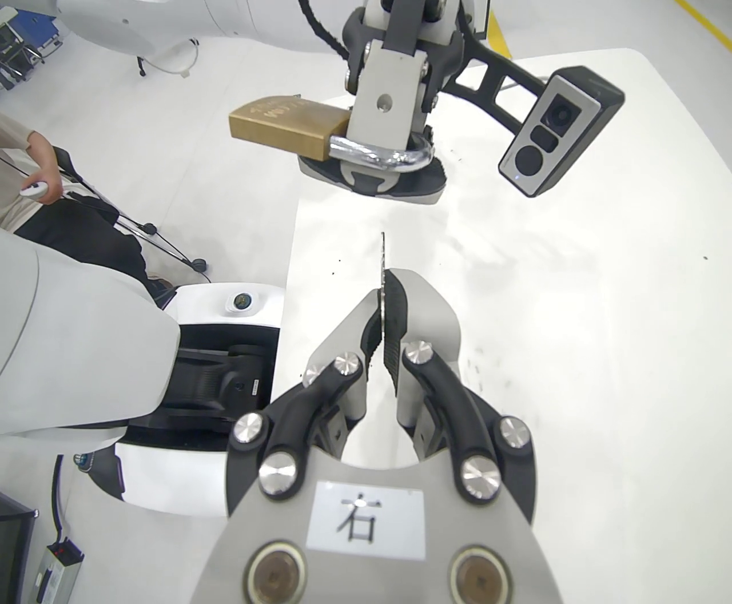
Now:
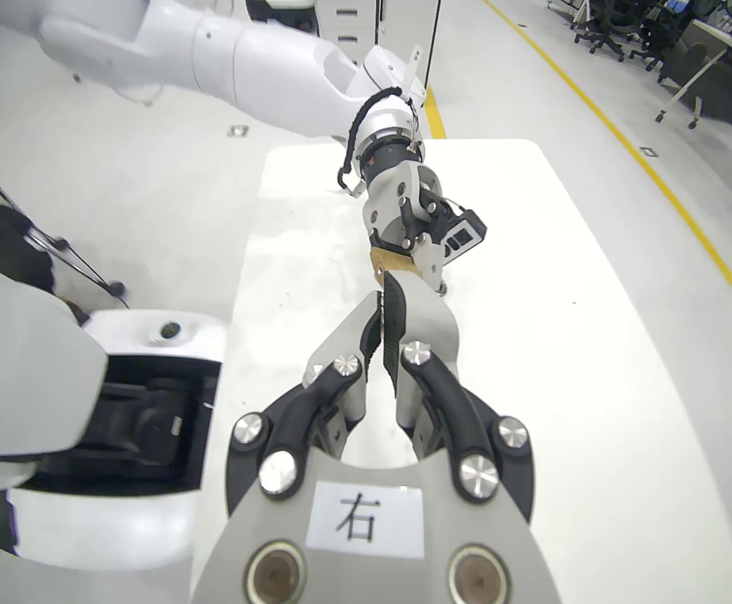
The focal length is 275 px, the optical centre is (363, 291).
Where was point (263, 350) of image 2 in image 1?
[317, 323]
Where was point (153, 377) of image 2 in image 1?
[233, 344]
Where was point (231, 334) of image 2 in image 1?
[285, 306]
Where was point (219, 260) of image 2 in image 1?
[284, 232]
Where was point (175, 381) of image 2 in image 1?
[250, 348]
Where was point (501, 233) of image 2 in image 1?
[607, 168]
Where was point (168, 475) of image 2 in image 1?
hidden
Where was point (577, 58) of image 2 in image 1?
out of view
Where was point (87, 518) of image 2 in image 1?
[181, 468]
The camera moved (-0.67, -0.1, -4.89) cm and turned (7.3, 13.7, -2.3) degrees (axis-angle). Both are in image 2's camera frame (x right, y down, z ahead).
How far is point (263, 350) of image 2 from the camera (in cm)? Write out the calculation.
In image 1: (317, 323)
Lens distortion: small
Without the rotation = (317, 323) rotated by (-7.3, -13.7, 2.3) degrees = (241, 360)
Parallax in x = 241 − 263 = -22 px
Pixels from centre = 241 − 363 = -122 px
Depth = (focal length × move right − pixels from centre × move ahead) / parallax = (275 × (-0.67) − (-122) × (-4.89)) / (-22) = (-184.25 − 596.58) / (-22) = -780.83 / (-22) = 35.5 cm
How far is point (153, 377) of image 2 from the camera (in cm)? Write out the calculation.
In image 1: (233, 344)
Lens distortion: too large to triangulate
Estimated depth ≈ 70.7 cm
